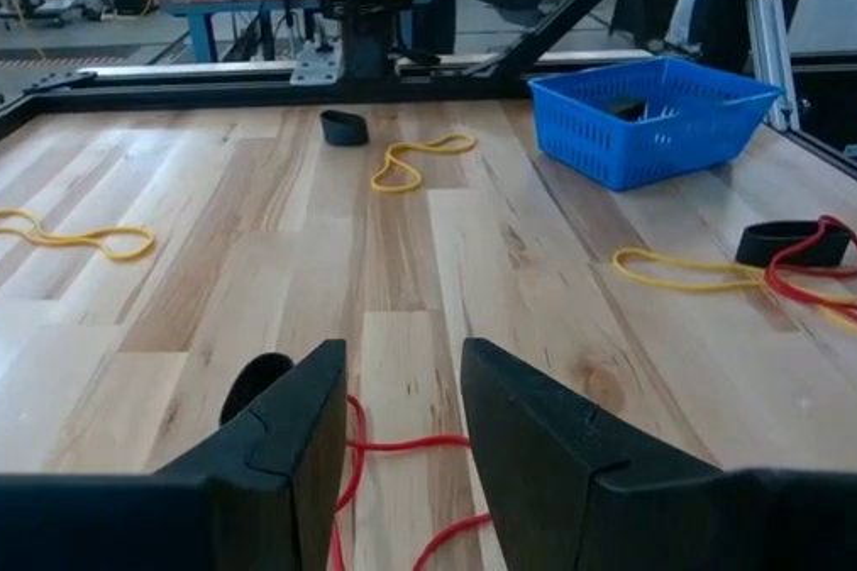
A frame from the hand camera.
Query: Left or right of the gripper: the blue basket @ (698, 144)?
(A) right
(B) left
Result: A
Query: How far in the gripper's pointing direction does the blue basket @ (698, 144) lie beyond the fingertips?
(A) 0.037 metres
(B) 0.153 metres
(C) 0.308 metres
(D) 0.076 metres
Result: C
